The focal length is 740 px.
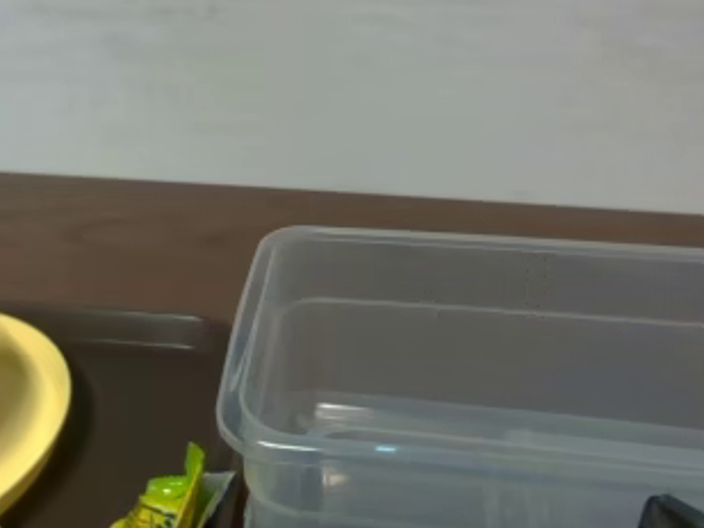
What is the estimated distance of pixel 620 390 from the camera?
1.157 ft

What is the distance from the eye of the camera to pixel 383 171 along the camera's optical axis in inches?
23.95

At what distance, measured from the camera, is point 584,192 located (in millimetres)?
607

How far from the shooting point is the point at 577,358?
1.126 feet

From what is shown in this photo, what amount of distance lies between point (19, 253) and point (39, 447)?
0.23 m

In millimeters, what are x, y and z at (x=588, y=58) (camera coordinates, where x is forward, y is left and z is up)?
(559, -167, 147)

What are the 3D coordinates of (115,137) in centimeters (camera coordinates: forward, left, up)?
(60.5, 19.9, 10.6)

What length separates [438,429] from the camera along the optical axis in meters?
0.36

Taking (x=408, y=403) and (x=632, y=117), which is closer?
(x=408, y=403)

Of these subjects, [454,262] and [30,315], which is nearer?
[454,262]

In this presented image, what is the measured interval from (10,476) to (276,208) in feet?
1.07

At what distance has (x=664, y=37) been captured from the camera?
0.55 metres

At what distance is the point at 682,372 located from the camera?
34.4cm

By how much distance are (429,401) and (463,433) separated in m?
0.02

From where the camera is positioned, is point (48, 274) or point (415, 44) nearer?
point (48, 274)

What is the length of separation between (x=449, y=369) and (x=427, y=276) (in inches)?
2.26

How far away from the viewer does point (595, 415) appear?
1.191ft

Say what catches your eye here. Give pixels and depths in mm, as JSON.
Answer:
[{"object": "plate", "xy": [12, 403], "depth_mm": 344}]
